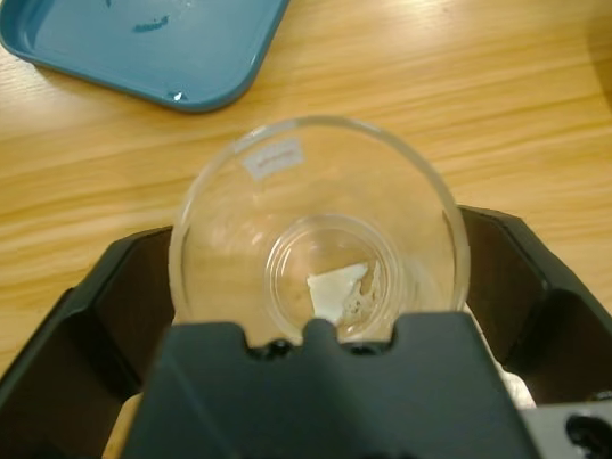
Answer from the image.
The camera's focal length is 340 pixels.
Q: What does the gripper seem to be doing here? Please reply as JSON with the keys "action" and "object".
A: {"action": "holding or grasping", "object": "clear round container"}
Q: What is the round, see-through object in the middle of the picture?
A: A clear bowl or cup
Q: Compute the depth of point (489, 263) in camera coordinates. Roughly is fine.
A: approximately 9 cm
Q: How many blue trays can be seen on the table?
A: One
Q: What's the depth to the spot at (336, 292)? Roughly is fine.
A: approximately 16 cm
